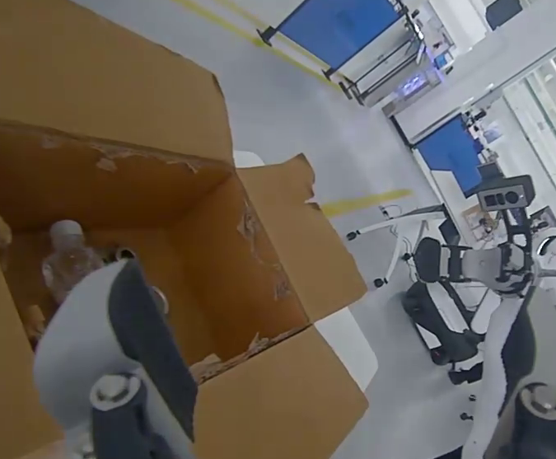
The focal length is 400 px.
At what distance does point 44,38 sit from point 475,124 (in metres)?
5.760

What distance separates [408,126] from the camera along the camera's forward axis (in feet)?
17.542

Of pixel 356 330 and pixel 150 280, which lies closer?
pixel 150 280

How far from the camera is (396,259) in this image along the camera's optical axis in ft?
10.847

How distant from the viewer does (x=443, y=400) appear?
274.1 centimetres

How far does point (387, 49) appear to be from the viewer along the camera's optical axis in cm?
487.3

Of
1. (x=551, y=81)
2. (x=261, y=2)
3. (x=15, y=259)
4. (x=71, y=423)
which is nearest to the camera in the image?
(x=71, y=423)

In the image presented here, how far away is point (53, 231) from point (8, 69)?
0.542ft

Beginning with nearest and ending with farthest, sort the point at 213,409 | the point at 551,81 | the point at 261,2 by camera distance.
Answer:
the point at 213,409 → the point at 261,2 → the point at 551,81

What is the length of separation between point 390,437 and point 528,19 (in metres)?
4.482

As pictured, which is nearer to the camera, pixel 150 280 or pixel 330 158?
pixel 150 280

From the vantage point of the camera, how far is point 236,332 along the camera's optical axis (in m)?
0.546

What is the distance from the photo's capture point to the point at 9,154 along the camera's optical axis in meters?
0.351

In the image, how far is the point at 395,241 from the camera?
353.1 centimetres

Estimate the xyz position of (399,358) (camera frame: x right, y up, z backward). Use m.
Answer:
(0.861, -0.905, -2.635)

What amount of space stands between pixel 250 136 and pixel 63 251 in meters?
2.229

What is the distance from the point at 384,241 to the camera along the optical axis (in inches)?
133.24

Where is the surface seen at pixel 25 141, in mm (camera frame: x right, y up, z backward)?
(-204, 71, -346)

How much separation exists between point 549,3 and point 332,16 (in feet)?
7.681

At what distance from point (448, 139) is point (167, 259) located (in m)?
5.396

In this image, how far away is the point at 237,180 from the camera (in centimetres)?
52.3

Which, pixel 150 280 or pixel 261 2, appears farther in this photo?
pixel 261 2

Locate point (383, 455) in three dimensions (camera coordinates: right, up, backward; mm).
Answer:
(565, -1224, -1959)
